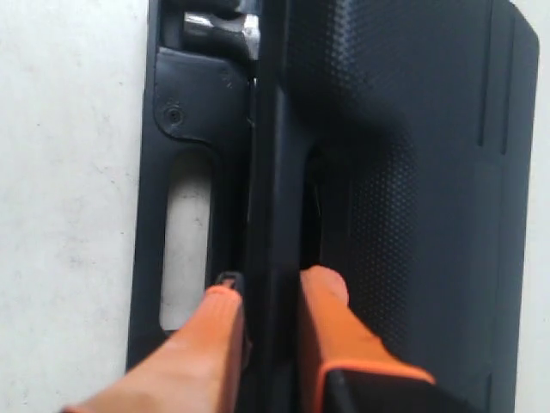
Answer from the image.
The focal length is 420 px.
Give me the depth of the surface at x=134, y=343. Measure in cm.
20.4 centimetres
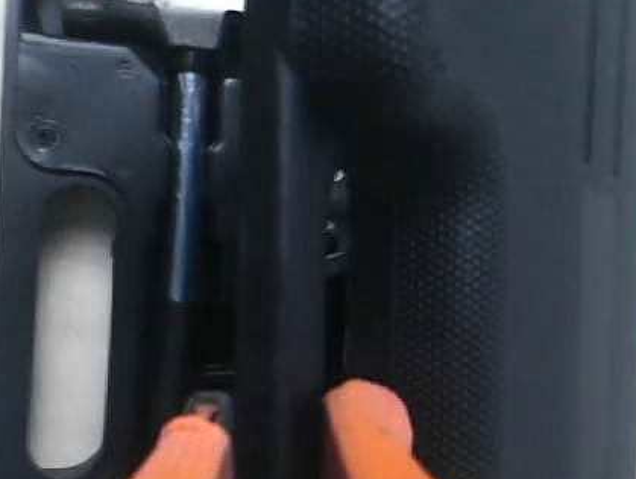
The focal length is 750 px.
Give me the depth of the surface at x=443, y=201. Measure in cm.
14.5 centimetres
